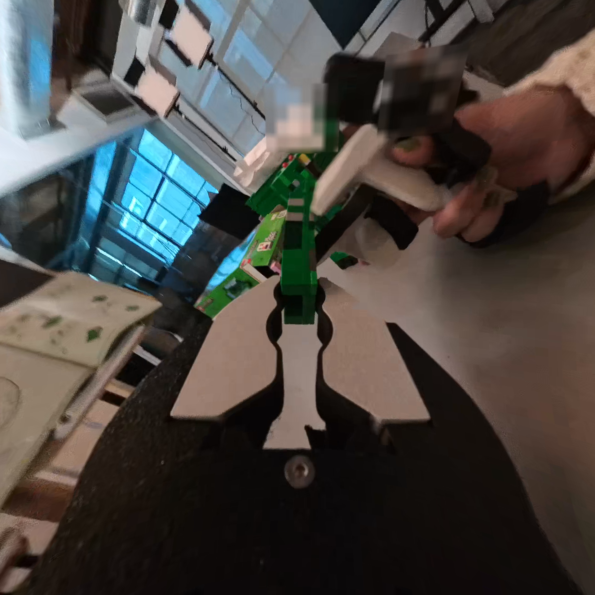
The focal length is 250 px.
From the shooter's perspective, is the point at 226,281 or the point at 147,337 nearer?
the point at 226,281

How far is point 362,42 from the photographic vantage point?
3018 millimetres

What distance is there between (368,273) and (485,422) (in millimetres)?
254

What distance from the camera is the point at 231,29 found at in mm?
3199

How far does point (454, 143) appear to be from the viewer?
127 mm

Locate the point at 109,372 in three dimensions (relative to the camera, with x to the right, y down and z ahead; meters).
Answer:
(-0.305, 0.121, 0.405)

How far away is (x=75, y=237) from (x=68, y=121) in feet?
9.26

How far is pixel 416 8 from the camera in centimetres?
273.8

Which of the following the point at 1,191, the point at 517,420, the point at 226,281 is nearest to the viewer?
the point at 517,420

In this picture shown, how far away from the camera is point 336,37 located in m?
2.10

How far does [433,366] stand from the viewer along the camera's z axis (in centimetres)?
7.7

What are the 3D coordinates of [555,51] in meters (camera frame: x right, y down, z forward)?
(1.515, -1.442, 1.466)

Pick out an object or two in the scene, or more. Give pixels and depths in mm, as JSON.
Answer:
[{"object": "long green lego build", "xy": [297, 257], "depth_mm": 121}, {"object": "green lego box", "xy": [248, 267], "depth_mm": 537}, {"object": "cream sleeve", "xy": [576, 74], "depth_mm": 138}, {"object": "open instruction booklet", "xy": [64, 319], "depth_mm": 414}]

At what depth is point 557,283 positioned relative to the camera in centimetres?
15.1

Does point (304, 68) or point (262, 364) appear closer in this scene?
point (262, 364)

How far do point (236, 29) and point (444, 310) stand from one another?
15.253 feet

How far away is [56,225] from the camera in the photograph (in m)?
4.30

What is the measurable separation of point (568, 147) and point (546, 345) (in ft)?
0.39
